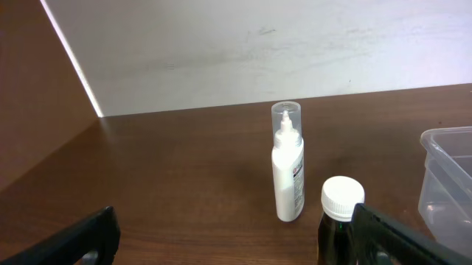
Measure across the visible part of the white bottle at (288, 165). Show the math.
Actual span ≈ 3.3 cm
Endpoints: (272, 166), (302, 165)
Span in the image = √((302 - 272)² + (166 - 165)²) = 30 px
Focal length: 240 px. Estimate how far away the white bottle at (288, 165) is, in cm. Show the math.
Distance from the camera = focal length × actual span / span in the image = 240 × 3.3 / 30 = 26.4 cm
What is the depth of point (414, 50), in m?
0.53
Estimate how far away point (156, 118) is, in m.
0.67
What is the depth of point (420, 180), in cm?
31.7
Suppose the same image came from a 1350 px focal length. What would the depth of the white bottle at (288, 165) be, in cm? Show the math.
Distance from the camera = focal length × actual span / span in the image = 1350 × 3.3 / 30 = 148.5 cm
